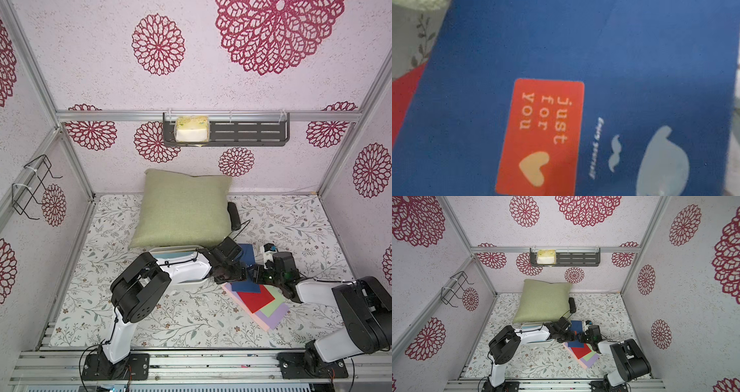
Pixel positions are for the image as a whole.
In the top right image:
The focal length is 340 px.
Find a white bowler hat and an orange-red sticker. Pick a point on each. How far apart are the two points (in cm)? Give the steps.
White bowler hat: at (663, 167), depth ≈ 10.4 cm
Orange-red sticker: at (541, 142), depth ≈ 12.4 cm
Gap across the image ≈ 4.0 cm
Depth gap = 12.4 - 10.4 = 2.0 cm
Total distance = √(gap across the image² + depth gap²) = √(4.0² + 2.0²) = 4.5 cm
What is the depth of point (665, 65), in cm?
11.0
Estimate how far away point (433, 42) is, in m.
0.169
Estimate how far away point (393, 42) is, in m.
0.185
